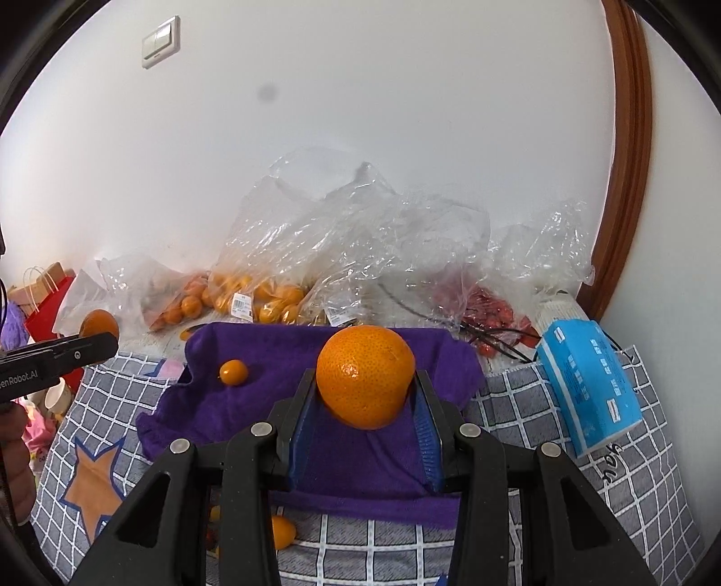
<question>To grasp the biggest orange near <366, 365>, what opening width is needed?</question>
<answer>1.5 in</answer>
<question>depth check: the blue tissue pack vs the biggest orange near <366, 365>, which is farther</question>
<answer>the blue tissue pack</answer>
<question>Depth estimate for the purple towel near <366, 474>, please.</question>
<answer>8.9 in</answer>
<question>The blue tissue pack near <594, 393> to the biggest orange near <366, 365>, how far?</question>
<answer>10.1 in</answer>
